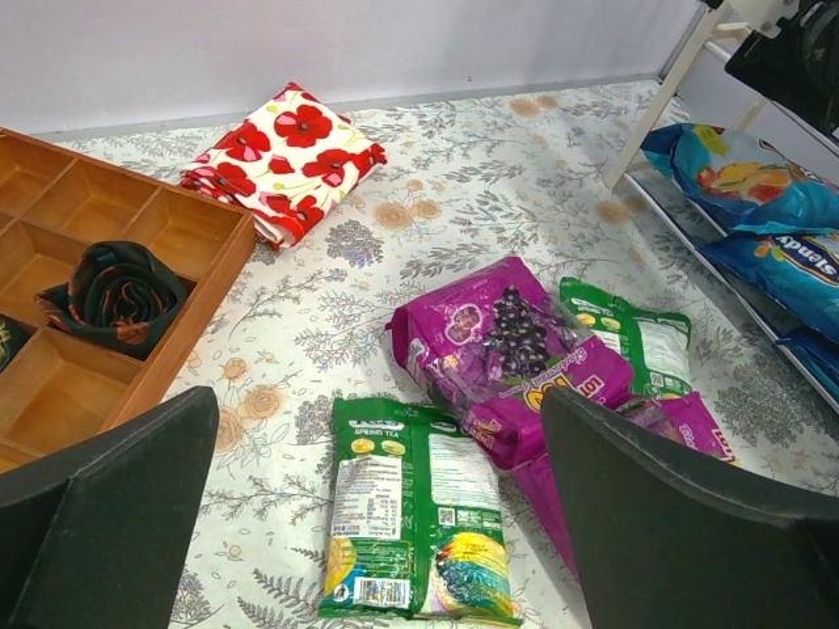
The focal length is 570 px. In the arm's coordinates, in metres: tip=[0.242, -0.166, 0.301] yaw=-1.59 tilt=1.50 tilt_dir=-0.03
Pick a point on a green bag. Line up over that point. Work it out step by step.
Green bag: at (417, 564)
Where the gripper would land: (321, 590)
Offset right in the image ≈ 0.063 m
Offset up in the image ≈ 0.016 m
Image right, in the arm's axes = (cos(yaw), sin(yaw)) = (cos(-1.59), sin(-1.59)) = (-0.019, -1.000)
Image up, in the arm's axes = (-sin(yaw), cos(yaw)) = (1.000, -0.019)
Move = offset right · image right + offset up · image up = 0.063 · (-0.019, -1.000) + 0.016 · (1.000, -0.019) = (0.015, -0.063) m
Target = tip + move = (0.242, -0.166) + (0.015, -0.063) = (0.257, -0.229) m
Length of the move = √(0.015² + (-0.063)²) = 0.065 m
Already lined up (within 0.02 m)? 0.065 ≥ 0.02, so no
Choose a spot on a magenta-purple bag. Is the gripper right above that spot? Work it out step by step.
Magenta-purple bag: at (490, 343)
Where the gripper would land: (321, 590)
Offset right in the image ≈ 0.120 m
Offset up in the image ≈ 0.179 m
Image right, in the arm's axes = (cos(yaw), sin(yaw)) = (cos(-1.59), sin(-1.59)) = (-0.019, -1.000)
Image up, in the arm's axes = (-sin(yaw), cos(yaw)) = (1.000, -0.019)
Move = offset right · image right + offset up · image up = 0.120 · (-0.019, -1.000) + 0.179 · (1.000, -0.019) = (0.177, -0.123) m
Target = tip + move = (0.242, -0.166) + (0.177, -0.123) = (0.419, -0.289) m
Length of the move = √(0.177² + (-0.123)²) = 0.216 m
Lined up (within 0.02 m)? 0.216 ≥ 0.02, so no
